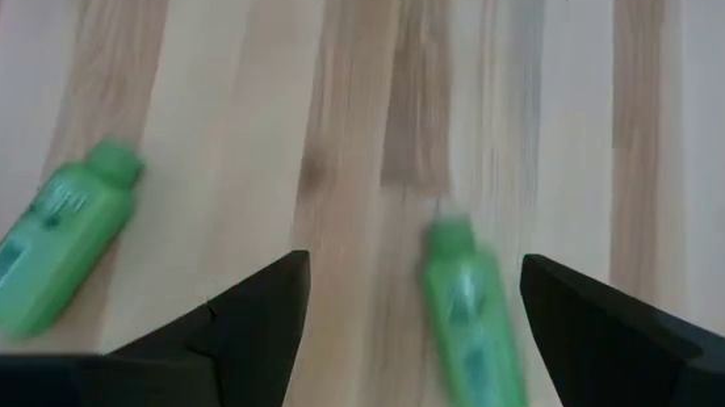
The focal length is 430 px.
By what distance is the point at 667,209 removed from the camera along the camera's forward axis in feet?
0.766

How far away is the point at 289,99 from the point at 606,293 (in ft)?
0.640

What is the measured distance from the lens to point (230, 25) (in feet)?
0.800

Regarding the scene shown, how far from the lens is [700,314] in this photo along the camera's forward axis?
22.5cm

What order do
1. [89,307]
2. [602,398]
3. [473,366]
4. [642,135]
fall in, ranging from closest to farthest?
[602,398]
[473,366]
[89,307]
[642,135]

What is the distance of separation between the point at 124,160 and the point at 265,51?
9.5cm

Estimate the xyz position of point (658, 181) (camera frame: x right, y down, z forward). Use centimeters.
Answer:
(16.9, -1.2, 23.6)

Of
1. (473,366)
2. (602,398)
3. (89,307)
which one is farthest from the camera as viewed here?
(89,307)

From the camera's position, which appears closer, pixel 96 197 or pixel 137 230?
pixel 96 197

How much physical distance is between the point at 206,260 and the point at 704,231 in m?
0.273

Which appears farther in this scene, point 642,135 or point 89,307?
point 642,135

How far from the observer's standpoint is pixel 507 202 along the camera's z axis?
0.761ft

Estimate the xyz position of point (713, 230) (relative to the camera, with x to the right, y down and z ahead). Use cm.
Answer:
(19.8, 1.5, 23.2)

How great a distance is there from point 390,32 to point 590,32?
0.120 m

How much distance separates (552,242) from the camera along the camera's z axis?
0.752 feet

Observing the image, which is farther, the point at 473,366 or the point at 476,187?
the point at 476,187

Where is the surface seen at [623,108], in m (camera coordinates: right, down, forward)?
(0.152, -0.056, 0.242)

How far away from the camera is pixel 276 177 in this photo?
23.1cm

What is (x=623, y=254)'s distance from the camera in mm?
229

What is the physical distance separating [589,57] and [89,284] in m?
0.302

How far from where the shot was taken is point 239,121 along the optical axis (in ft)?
0.772

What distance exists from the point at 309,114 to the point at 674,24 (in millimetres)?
229

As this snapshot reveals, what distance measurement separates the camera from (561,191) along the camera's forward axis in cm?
23.4
